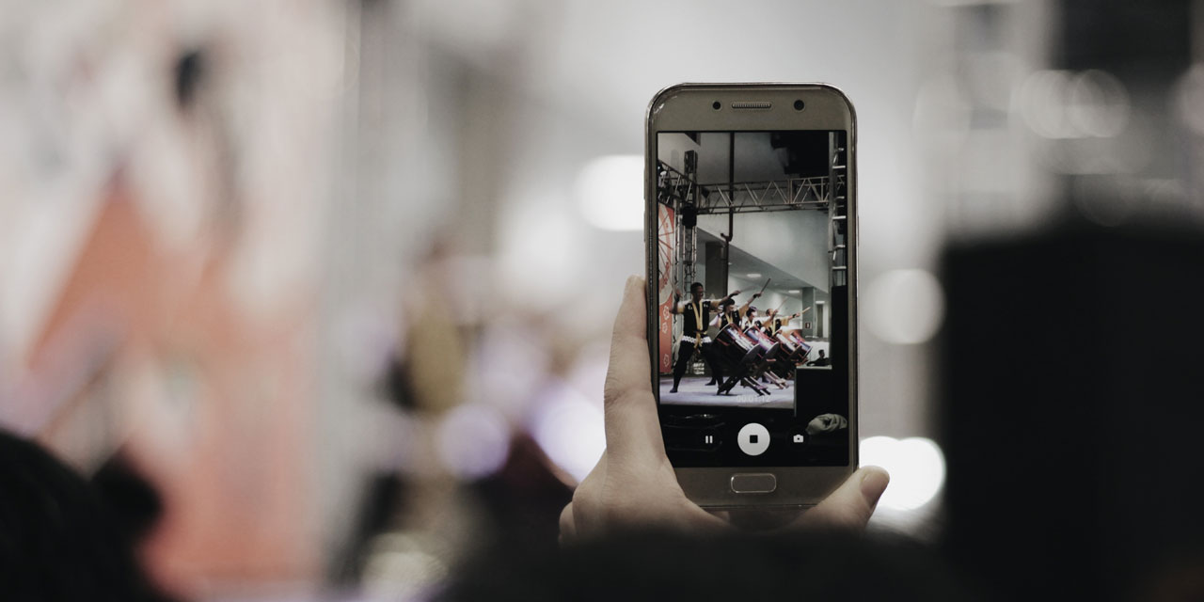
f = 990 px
How far from the camera would you say the smartphone near [753, 289] is? [inches] Round it.
Answer:
About 13 inches.
Tell me the distance between the camera and pixel [808, 382]. [inches] Round it.
Answer:
About 13 inches.
Estimate how far from the lens pixel [744, 113] is. [inches] Round it.
Answer:
About 13 inches.
How far away does pixel [680, 125] sit from the point where this was shot? [inches] Round it.
Answer:
About 13 inches.
How far does the camera sit from pixel [753, 404]? [inches] Round it.
Answer:
About 13 inches.
